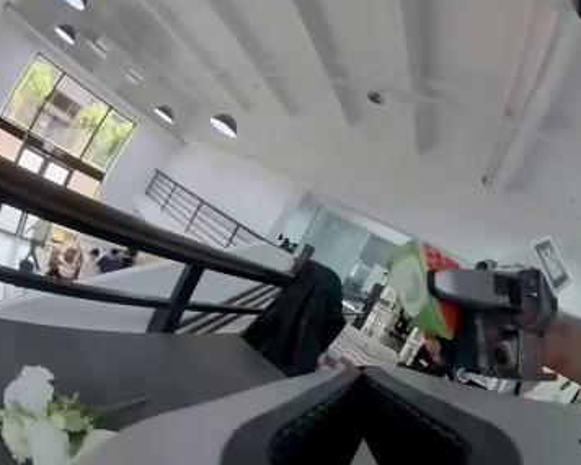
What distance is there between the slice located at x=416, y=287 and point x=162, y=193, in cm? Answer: 688 centimetres
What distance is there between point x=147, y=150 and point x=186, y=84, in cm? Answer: 188 centimetres
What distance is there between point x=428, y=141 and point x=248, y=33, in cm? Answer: 326 centimetres
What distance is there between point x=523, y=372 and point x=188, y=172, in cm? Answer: 679 centimetres
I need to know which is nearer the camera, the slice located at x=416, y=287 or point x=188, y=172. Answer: the slice located at x=416, y=287
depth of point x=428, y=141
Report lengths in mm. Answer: 3203 millimetres
